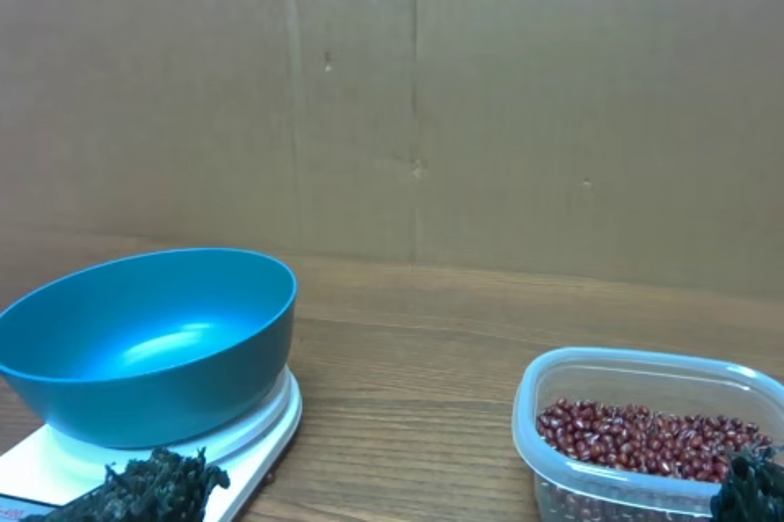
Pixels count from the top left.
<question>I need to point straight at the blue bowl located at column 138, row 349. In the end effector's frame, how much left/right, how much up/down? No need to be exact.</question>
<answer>24 cm to the left; 12 cm down</answer>
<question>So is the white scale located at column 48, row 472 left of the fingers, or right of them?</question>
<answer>left</answer>
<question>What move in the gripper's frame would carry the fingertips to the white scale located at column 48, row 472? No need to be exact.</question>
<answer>24 cm to the left; 15 cm down; 16 cm forward</answer>
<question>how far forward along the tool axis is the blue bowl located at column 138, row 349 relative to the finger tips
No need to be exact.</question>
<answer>25 cm</answer>
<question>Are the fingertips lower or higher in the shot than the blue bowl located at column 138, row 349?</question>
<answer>lower</answer>
